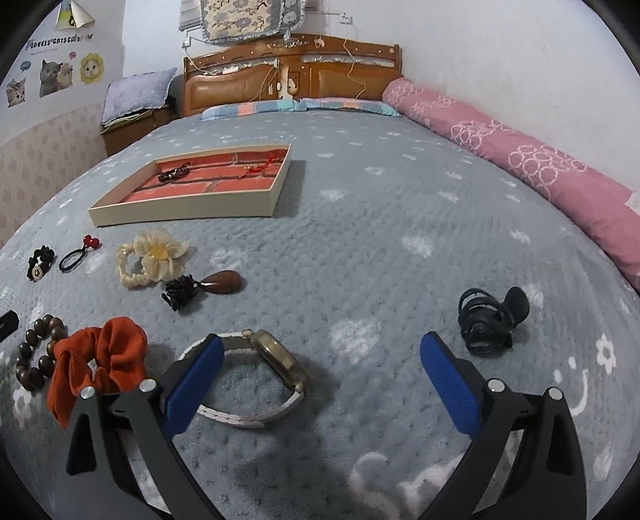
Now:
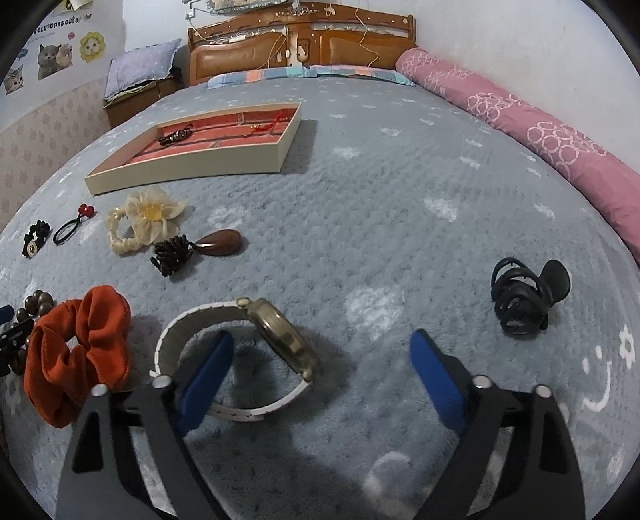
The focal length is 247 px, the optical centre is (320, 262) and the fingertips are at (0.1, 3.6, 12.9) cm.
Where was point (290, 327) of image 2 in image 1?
[285, 352]
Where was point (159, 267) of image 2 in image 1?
[170, 302]
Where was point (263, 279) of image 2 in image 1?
[260, 314]
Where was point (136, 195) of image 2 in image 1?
[143, 235]
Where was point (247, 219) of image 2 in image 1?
[245, 260]
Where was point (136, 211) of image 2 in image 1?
[144, 249]
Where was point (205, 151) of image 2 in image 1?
[203, 194]
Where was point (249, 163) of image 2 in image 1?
[244, 207]
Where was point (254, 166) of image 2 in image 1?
[249, 210]
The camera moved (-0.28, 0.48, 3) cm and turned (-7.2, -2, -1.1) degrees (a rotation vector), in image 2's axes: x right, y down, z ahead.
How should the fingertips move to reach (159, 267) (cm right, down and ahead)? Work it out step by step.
Same point in image 1: (170, 302)
Lens distortion: large, but it has little effect on this depth
With the camera's turn undone = (170, 302) rotated by (7.2, 2, 1.1) degrees = (183, 267)
Parallax in x = 183 − 159 = 24 px
Pixels from centre = 183 − 320 = -137 px
Depth = (focal length × move right − pixels from centre × move ahead) / parallax = (247 × (-0.28) − (-137) × 3) / 24 = (-69.16 − (-411)) / 24 = 341.84 / 24 = 14.2 cm
Right of the camera ≈ -11.0 cm
Down from the camera ≈ 0.3 cm
Offset = (right, down, depth) − fingertips = (-11.0, 0.3, 14.2) − (0.1, 3.6, 12.9) = (-11.1, -3.3, 1.3) cm
Between the fingers? no
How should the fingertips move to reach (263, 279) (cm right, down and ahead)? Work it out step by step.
Same point in image 1: (260, 314)
Lens distortion: small
With the camera's turn undone = (260, 314) rotated by (7.2, 2, 1.1) degrees = (269, 281)
Parallax in x = 269 − 263 = 6 px, too small to triangulate
Depth ≈ 15.6 cm
Right of the camera = (x − centre x) × depth / focal length = (263 − 320) × 15.6 / 247 = -3.6 cm
Down from the camera = (y − centre y) × depth / focal length = (279 − 262) × 15.6 / 247 = 1.1 cm
Offset = (right, down, depth) − fingertips = (-3.6, 1.1, 15.6) − (0.1, 3.6, 12.9) = (-3.7, -2.5, 2.7) cm
Between the fingers? no
